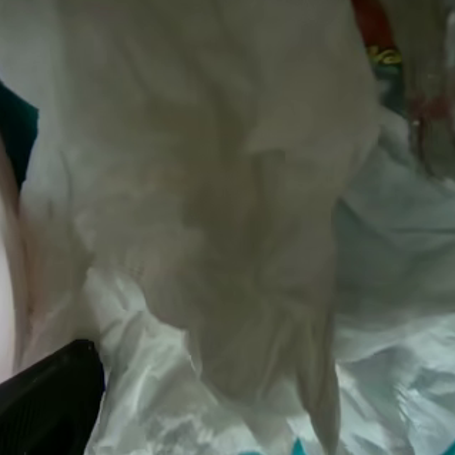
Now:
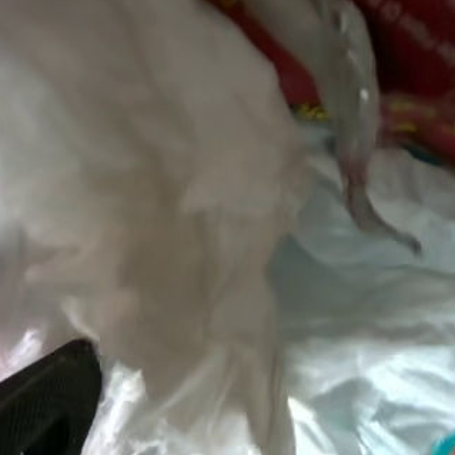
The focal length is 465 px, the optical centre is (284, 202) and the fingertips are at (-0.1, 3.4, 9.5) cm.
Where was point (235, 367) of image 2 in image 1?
[285, 327]
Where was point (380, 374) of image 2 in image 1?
[422, 342]
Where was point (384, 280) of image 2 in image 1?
[435, 244]
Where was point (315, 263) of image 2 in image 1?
[365, 226]
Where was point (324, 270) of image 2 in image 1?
[374, 234]
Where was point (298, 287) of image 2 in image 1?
[351, 247]
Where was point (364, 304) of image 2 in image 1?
[413, 270]
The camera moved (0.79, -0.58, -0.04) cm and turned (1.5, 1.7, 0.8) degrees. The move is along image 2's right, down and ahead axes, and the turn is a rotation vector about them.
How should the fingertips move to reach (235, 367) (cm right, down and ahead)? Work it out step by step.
In image 1: (285, 327)
Lens distortion: small
With the camera's turn undone = (285, 327) rotated by (-1.5, -1.7, -0.8) degrees = (273, 340)
Shift in x = 273 - 235 = 38 px
Pixels from centre = 273 - 284 = -11 px
Depth = (focal length × move right - pixels from centre × move ahead) / shift = (465 × 0.79 - (-11) × (-0.04)) / 38 = (367.35 - 0.44) / 38 = 366.91 / 38 = 9.7 cm
Right of the camera = (x - centre x) × depth / focal length = (235 - 284) × 9.7 / 465 = -1.0 cm
Down from the camera = (y - centre y) × depth / focal length = (367 - 202) × 9.7 / 465 = 3.4 cm
From the fingertips = (right, down, depth) - fingertips = (-1.0, 3.4, 9.7) - (-0.1, 3.4, 9.5) = (-0.9, 0.0, 0.2) cm
Between the fingers? yes
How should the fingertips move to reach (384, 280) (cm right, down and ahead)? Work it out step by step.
In image 1: (435, 244)
Lens distortion: small
With the camera's turn undone = (435, 244) rotated by (-1.5, -1.7, -0.8) degrees = (421, 254)
Shift in x = 421 - 384 = 37 px
Pixels from centre = 421 - 284 = 137 px
Depth = (focal length × move right - pixels from centre × move ahead) / shift = (465 × 0.79 - 137 × (-0.04)) / 37 = (367.35 - (-5.48)) / 37 = 372.83 / 37 = 10.1 cm
Right of the camera = (x - centre x) × depth / focal length = (384 - 284) × 10.1 / 465 = 2.2 cm
Down from the camera = (y - centre y) × depth / focal length = (280 - 202) × 10.1 / 465 = 1.7 cm
From the fingertips = (right, down, depth) - fingertips = (2.2, 1.7, 10.1) - (-0.1, 3.4, 9.5) = (2.3, -1.7, 0.6) cm
Between the fingers? maybe
